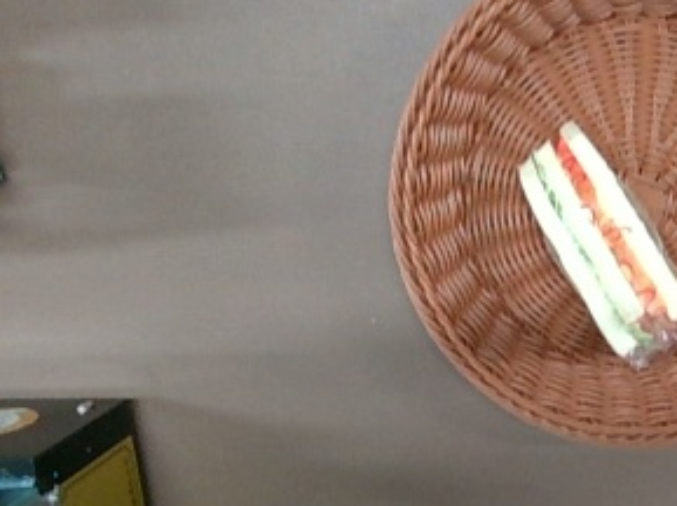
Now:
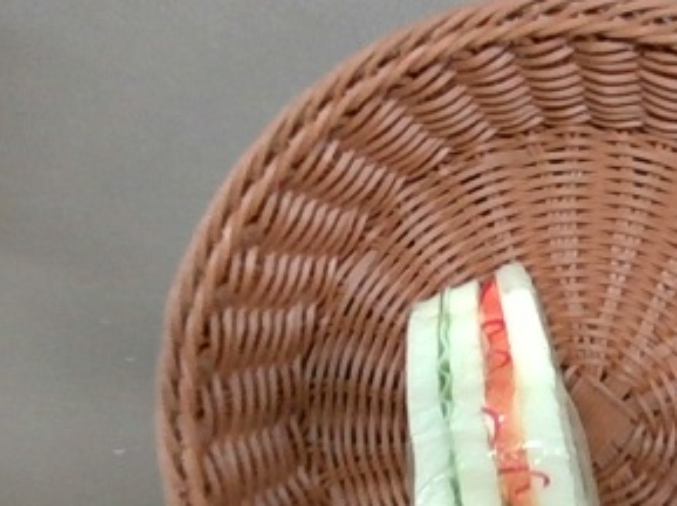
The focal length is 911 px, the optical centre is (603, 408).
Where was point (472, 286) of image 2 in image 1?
[547, 144]
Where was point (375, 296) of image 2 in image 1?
[493, 172]
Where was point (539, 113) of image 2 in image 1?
[551, 29]
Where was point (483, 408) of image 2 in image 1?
[581, 205]
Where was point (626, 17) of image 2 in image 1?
out of view
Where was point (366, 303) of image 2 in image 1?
[488, 178]
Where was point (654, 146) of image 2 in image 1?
[623, 22]
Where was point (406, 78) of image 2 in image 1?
[476, 37]
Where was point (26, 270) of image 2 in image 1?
[286, 231]
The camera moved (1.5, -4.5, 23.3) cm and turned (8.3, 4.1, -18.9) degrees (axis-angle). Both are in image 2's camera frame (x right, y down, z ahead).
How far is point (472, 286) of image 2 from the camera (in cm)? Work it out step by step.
Match in image 1: (547, 144)
Lens distortion: small
With the camera's turn undone = (547, 144) rotated by (-8.3, -4.1, 18.9) degrees = (550, 265)
Shift in x = 550 - 472 = 78 px
Pixels from centre = 550 - 603 = -53 px
Depth = (focal length * move right - pixels from centre * move ahead) / shift = (911 * 1.5 - (-53) * 23.3) / 78 = (1366.5 - (-1234.9)) / 78 = 2601.4 / 78 = 33.4 cm
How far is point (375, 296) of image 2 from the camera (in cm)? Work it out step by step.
Match in image 1: (493, 172)
Lens distortion: small
With the camera's turn undone = (493, 172) rotated by (-8.3, -4.1, 18.9) degrees = (491, 272)
Shift in x = 491 - 375 = 116 px
Pixels from centre = 491 - 603 = -112 px
Depth = (focal length * move right - pixels from centre * move ahead) / shift = (911 * 1.5 - (-112) * 23.3) / 116 = (1366.5 - (-2609.6)) / 116 = 3976.1 / 116 = 34.3 cm
